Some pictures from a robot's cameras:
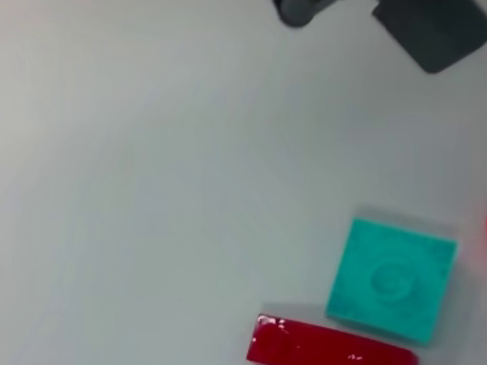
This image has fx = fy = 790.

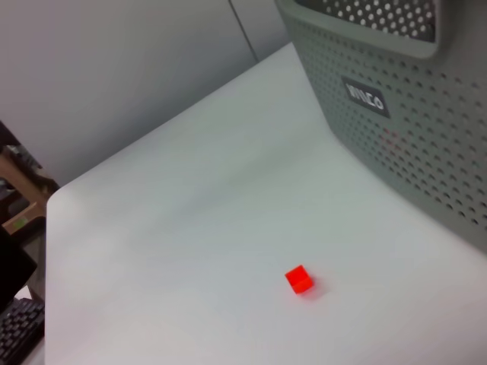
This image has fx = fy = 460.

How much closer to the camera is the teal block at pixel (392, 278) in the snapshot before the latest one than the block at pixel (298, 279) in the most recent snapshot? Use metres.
0.103 m
